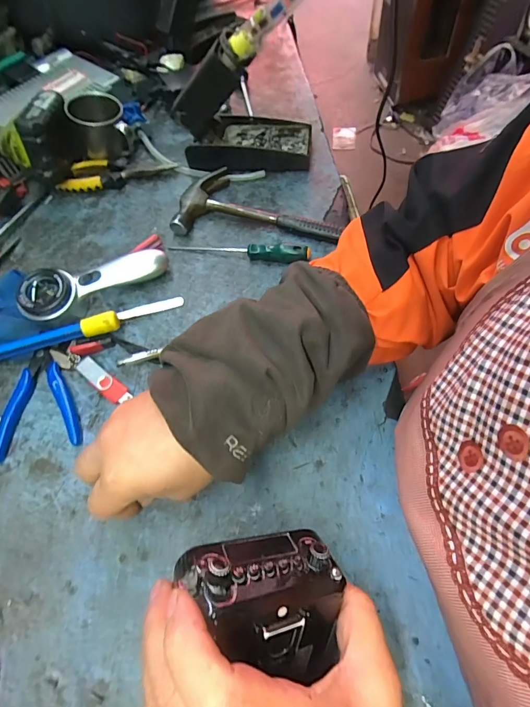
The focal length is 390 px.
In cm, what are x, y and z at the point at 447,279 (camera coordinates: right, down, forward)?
(14.8, -6.0, 31.8)

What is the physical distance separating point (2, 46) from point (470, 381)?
83.1 centimetres

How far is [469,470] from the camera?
0.701 ft

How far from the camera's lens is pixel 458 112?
1.436 metres

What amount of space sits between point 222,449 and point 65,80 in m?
0.641

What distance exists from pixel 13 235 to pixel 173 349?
0.356 m

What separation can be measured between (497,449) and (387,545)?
15.3 centimetres

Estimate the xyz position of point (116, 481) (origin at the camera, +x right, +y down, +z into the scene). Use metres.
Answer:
(-0.098, 0.084, 0.259)

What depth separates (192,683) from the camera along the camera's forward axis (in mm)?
155

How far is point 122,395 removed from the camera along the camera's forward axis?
0.376m

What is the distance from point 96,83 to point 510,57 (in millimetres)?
1456

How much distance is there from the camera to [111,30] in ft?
2.225

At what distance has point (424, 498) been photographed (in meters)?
0.235

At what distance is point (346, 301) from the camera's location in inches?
12.13

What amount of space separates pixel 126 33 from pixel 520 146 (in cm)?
72.7

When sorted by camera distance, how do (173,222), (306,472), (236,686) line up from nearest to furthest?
1. (236,686)
2. (306,472)
3. (173,222)

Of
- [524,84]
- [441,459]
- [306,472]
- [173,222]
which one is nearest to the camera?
[441,459]

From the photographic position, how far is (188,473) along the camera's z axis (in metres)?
0.266

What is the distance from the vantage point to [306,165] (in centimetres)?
51.0

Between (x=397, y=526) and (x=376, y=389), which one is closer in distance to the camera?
(x=397, y=526)

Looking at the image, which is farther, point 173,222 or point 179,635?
point 173,222

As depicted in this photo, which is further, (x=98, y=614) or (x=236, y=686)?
(x=98, y=614)

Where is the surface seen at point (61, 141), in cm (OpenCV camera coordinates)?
(-25.6, -26.6, 49.4)
